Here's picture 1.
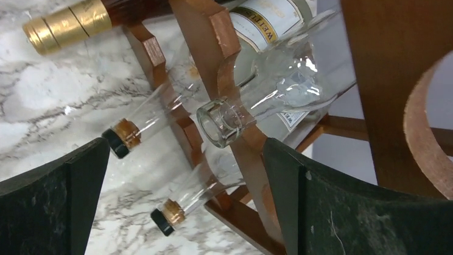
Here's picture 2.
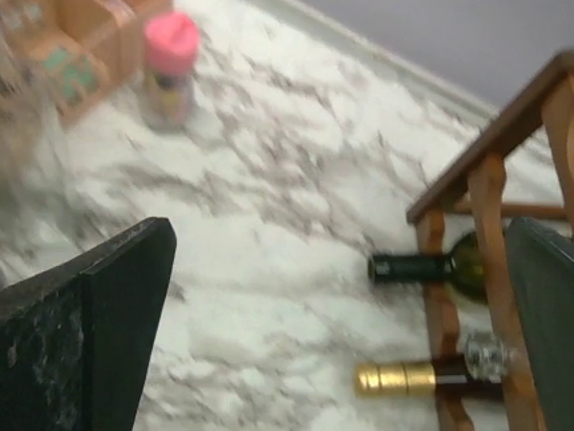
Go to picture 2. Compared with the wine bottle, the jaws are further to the left in the image.
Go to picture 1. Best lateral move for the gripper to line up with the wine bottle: left.
